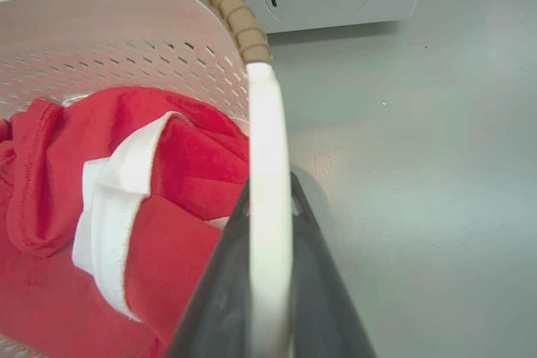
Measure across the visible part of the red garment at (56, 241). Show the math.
True span ≈ 17.8 cm
Edge pixels: (11, 338), (129, 87)
Span in the image = sqrt((129 - 11)^2 + (338 - 87)^2) = 277 px
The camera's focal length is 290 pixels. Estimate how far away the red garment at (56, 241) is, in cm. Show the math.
Distance from the camera = focal length * true span / span in the image = 290 * 17.8 / 277 = 18.6 cm
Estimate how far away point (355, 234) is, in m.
0.212
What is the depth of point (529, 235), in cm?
18.8
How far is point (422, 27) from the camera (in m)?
0.229
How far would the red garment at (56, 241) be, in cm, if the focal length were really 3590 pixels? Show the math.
Distance from the camera = focal length * true span / span in the image = 3590 * 17.8 / 277 = 230.7 cm
